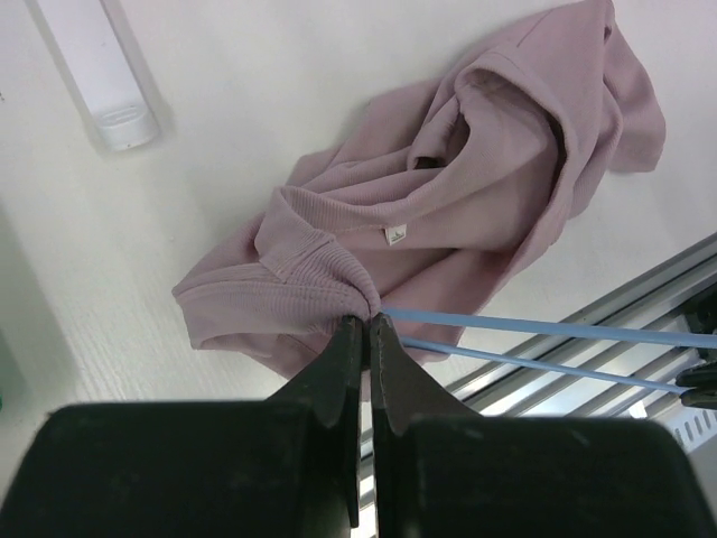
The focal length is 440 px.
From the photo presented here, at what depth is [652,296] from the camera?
1.157ft

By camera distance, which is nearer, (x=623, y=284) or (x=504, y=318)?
(x=504, y=318)

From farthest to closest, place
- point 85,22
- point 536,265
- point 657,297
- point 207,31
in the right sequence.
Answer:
point 657,297 > point 536,265 > point 207,31 > point 85,22

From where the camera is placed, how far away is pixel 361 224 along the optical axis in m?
0.227

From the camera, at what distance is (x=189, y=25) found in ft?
0.856

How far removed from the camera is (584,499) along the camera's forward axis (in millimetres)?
29

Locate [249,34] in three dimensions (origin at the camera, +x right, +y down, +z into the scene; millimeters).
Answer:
(-71, -146, 270)

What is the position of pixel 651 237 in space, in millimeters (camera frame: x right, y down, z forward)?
(233, -26, 351)

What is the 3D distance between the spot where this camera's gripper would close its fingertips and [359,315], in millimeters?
5

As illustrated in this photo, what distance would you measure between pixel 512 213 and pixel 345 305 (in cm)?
15.7

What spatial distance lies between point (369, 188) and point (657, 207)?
25.9 cm

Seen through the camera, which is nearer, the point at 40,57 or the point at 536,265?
the point at 40,57

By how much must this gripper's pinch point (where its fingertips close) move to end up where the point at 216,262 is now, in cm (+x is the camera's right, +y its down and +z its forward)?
(-7.0, -2.2, 5.6)

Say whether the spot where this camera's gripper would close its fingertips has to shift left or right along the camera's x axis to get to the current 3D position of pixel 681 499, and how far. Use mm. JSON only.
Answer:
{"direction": "right", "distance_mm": 21}

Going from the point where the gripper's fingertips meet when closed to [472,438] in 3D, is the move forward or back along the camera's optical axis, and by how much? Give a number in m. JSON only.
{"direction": "back", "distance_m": 0.117}

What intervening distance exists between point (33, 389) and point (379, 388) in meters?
0.253

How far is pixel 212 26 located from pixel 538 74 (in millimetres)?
203

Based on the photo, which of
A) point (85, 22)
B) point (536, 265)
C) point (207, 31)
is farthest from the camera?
point (536, 265)

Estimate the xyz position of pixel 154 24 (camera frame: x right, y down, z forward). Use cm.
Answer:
(-12.4, -14.5, 25.6)

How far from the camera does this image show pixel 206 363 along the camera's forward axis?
26.9 centimetres

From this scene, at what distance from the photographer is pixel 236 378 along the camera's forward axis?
27.3 cm

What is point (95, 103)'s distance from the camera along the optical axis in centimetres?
23.2

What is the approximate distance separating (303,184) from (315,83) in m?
0.067

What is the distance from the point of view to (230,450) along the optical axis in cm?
3.2

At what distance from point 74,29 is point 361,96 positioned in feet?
0.535

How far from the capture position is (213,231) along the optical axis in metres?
0.268

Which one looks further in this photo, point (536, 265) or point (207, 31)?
point (536, 265)
